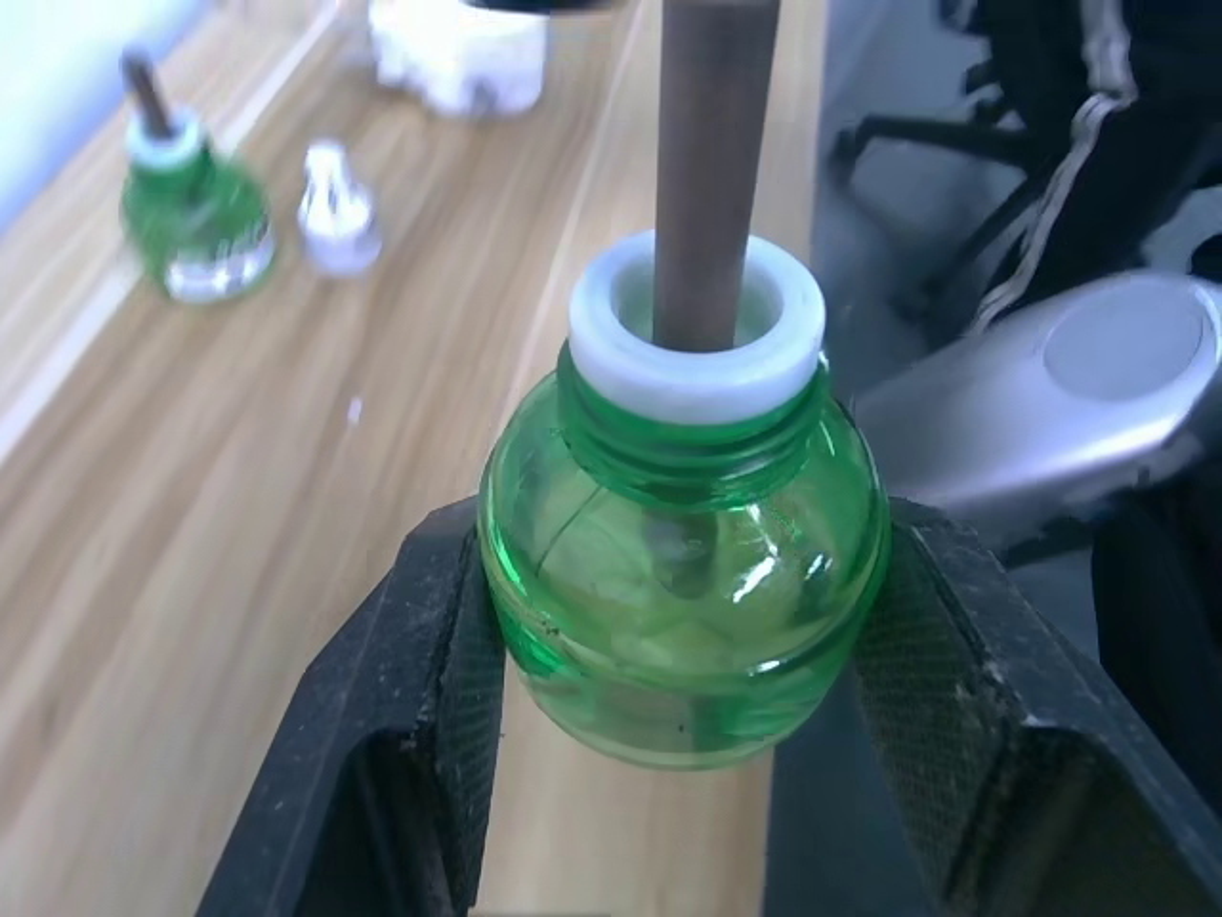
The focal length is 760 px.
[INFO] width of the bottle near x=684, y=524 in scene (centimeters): 4.0
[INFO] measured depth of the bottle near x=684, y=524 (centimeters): 6.7
